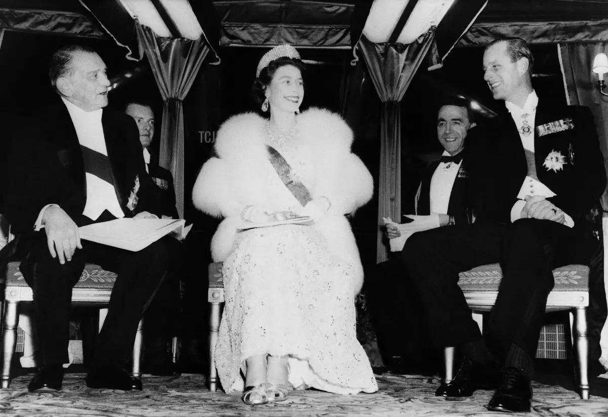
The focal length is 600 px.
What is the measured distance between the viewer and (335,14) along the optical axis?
5.38 metres

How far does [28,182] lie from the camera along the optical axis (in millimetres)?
3141

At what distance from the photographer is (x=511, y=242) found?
2822 millimetres

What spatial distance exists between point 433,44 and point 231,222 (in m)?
3.14

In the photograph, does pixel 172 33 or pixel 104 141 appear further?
pixel 172 33

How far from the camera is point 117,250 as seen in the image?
323cm

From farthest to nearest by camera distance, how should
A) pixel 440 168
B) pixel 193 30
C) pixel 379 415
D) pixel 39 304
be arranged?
pixel 193 30 → pixel 440 168 → pixel 39 304 → pixel 379 415

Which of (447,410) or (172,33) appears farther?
(172,33)

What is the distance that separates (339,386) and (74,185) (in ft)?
5.72

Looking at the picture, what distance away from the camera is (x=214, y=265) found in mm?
3256

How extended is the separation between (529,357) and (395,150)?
3.13 metres

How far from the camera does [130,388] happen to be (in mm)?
2916

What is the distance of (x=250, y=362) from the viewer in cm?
266

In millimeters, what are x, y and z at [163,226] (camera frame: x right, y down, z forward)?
(-718, 89, 3074)

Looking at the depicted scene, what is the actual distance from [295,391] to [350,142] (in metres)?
1.33

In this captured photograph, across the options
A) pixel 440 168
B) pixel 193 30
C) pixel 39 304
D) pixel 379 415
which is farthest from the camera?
pixel 193 30

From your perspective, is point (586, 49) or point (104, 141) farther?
point (586, 49)

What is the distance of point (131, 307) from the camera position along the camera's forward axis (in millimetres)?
3041

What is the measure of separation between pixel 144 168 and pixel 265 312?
1.36 meters

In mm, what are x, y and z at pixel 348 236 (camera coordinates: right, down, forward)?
(233, 143, 3129)

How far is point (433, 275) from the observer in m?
2.98

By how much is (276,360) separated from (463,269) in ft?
3.57

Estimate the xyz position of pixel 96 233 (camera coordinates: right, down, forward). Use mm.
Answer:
(-1034, 125, 3002)
